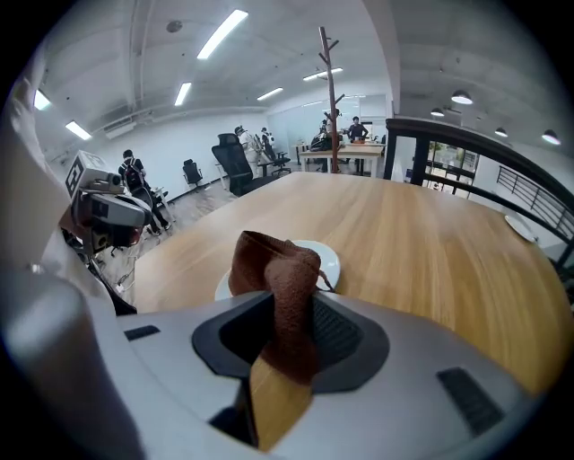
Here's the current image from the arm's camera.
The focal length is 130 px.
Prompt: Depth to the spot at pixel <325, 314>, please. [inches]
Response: 3.0 inches

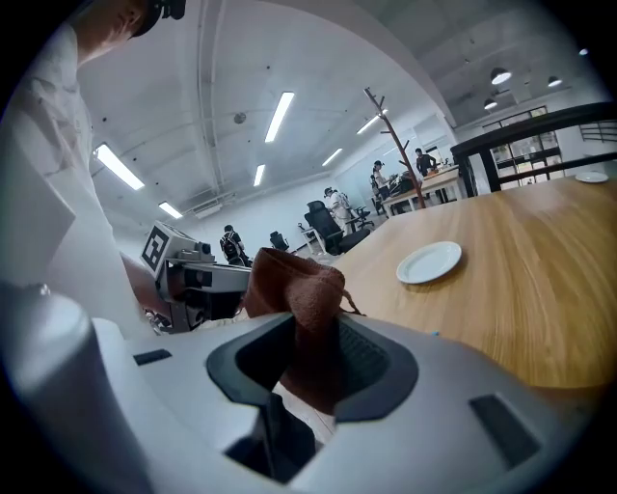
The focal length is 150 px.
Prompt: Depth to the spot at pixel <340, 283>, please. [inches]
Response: 4.2 inches

